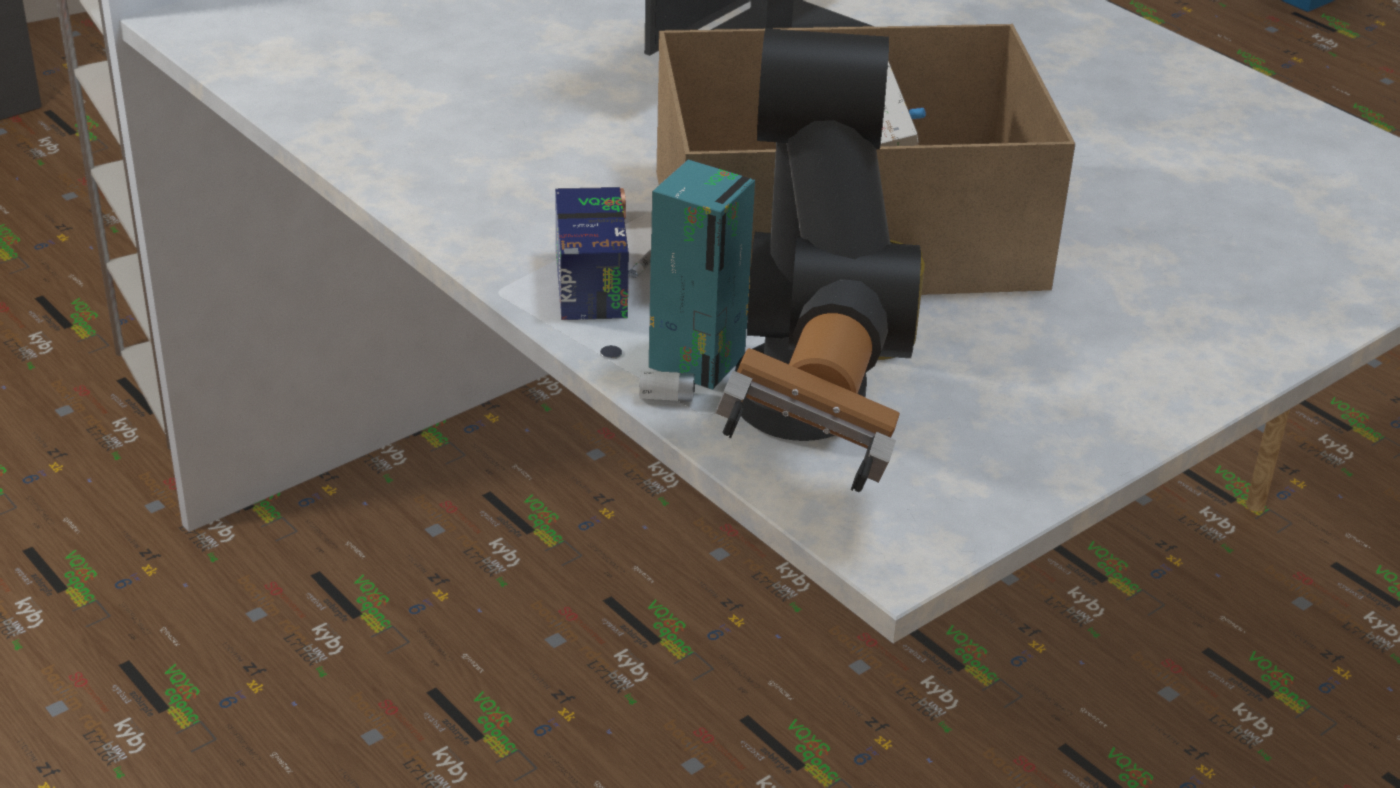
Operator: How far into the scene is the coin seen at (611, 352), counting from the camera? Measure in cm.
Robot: Estimated at 195 cm.
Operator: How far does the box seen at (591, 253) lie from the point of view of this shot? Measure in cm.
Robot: Maybe 195 cm.
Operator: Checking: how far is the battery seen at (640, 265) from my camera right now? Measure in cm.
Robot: 206 cm or so.
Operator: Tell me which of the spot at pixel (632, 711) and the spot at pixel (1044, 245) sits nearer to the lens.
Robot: That's the spot at pixel (1044, 245).
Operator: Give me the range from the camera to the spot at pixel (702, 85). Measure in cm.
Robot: Approximately 217 cm.
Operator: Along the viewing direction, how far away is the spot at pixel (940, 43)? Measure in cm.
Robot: Somewhere near 218 cm.
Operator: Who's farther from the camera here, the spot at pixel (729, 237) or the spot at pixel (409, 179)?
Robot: The spot at pixel (409, 179), by depth.
